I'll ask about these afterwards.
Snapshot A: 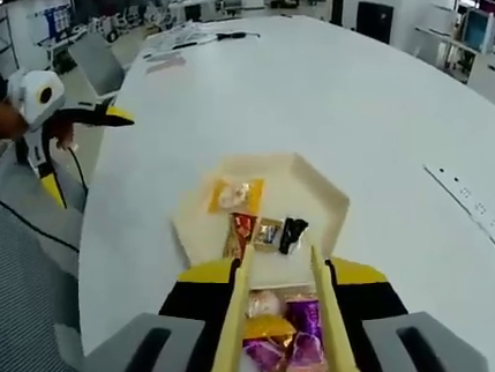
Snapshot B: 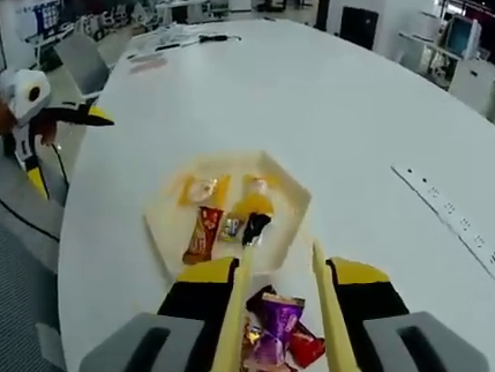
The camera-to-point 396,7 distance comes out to 1.79 m.
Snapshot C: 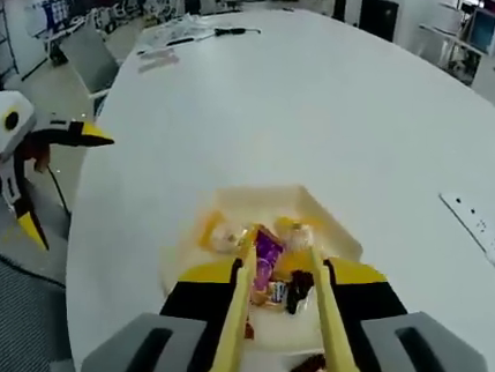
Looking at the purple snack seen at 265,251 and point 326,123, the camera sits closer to the purple snack seen at 265,251.
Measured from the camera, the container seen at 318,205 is 0.28 m away.
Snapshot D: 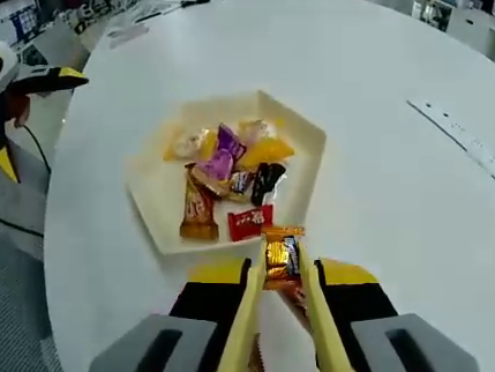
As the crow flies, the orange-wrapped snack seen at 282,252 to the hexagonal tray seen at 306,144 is 0.16 m.
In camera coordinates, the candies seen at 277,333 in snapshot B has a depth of 0.20 m.
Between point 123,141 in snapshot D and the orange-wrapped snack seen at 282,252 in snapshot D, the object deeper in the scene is point 123,141 in snapshot D.
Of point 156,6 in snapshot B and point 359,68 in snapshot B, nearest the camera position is point 359,68 in snapshot B.
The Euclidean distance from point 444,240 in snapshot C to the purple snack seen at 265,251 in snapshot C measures 0.25 m.
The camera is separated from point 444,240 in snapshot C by 0.26 m.
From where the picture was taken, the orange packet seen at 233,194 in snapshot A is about 0.32 m away.
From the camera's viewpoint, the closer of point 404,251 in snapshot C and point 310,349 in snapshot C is point 310,349 in snapshot C.
